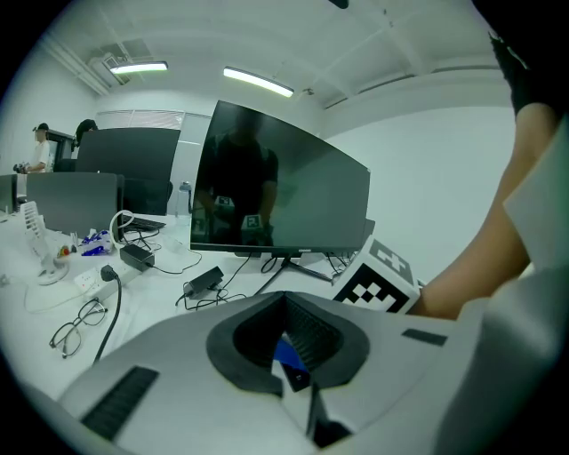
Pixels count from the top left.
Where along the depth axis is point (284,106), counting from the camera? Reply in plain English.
I'd say 2.37 m.

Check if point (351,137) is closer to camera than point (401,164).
no

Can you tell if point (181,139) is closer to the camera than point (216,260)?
no

